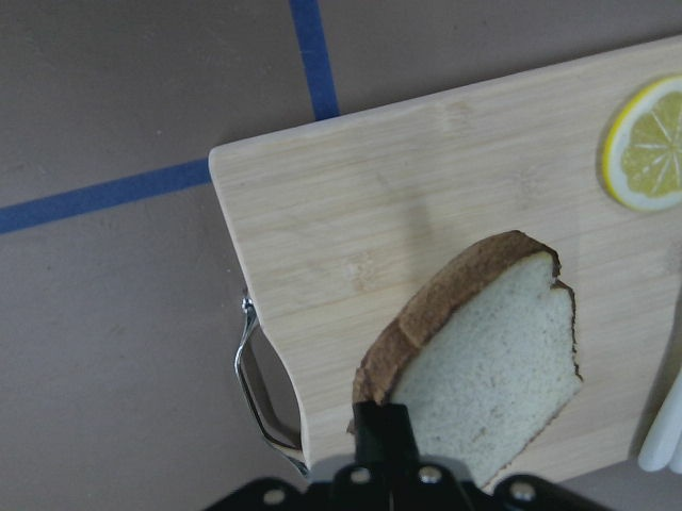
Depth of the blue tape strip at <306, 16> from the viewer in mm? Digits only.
177

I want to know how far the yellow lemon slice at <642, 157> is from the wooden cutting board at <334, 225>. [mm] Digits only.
133

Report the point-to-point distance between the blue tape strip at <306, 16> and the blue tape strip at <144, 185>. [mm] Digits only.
88

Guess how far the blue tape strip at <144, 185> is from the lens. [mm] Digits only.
192

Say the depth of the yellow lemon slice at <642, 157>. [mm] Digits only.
207

